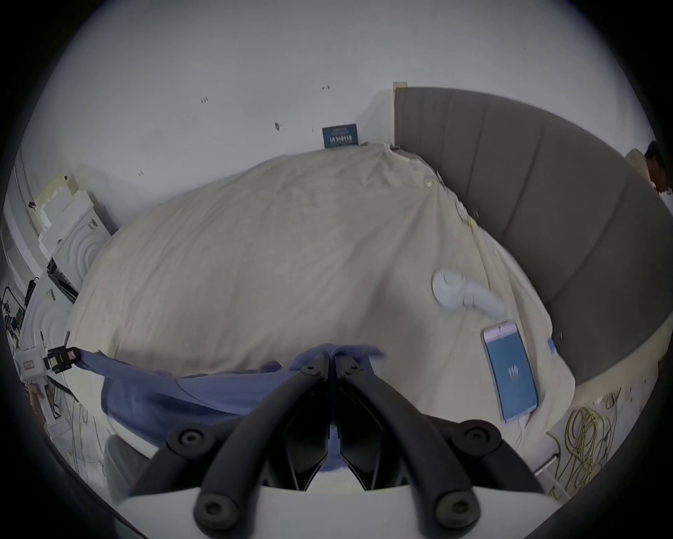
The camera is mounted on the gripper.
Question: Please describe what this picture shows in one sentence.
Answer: A black gripper holds a blue cloth over a bed with a pale sheet, on which a phone and a white object lie beside a grey padded headboard.

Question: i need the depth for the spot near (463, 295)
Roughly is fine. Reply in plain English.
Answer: 11 inches, roughly.

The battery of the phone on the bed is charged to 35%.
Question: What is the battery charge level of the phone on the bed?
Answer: The battery charge level of the phone is 35%.

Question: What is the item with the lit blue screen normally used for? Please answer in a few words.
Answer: Calls, messages and applications

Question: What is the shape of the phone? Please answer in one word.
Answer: Rectangular

